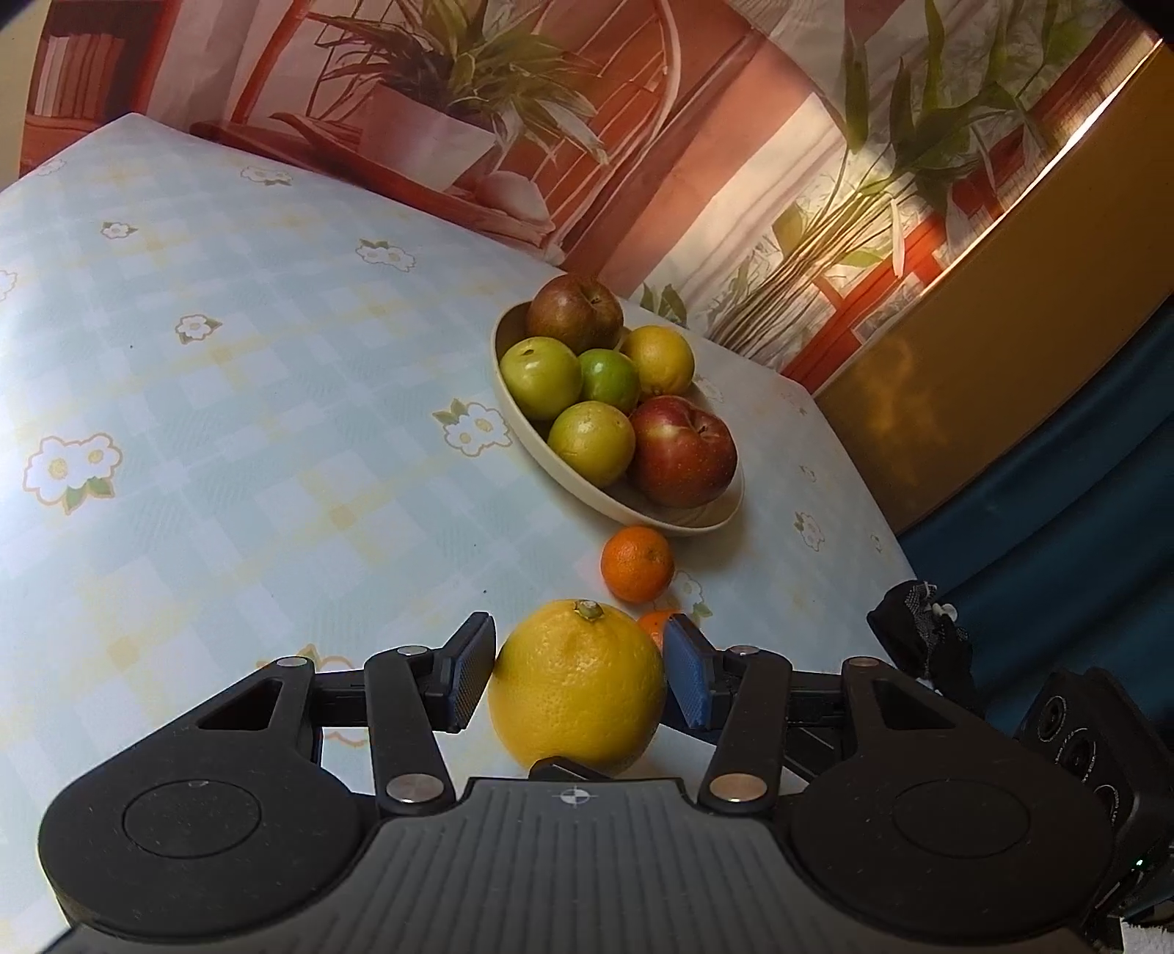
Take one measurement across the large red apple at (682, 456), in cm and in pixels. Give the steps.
True span ≈ 6.2 cm
Edges: (681, 507), (685, 399)
Apparent span = √((685 - 681)² + (507 - 399)²) = 108 px
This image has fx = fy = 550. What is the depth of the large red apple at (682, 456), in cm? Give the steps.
Depth = focal length · true span / apparent span = 550 · 6.2 / 108 = 31.6 cm
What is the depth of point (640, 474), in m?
0.307
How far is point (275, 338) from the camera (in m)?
0.245
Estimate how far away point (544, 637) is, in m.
0.142
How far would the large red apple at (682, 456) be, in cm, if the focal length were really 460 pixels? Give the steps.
Depth = focal length · true span / apparent span = 460 · 6.2 / 108 = 26.4 cm
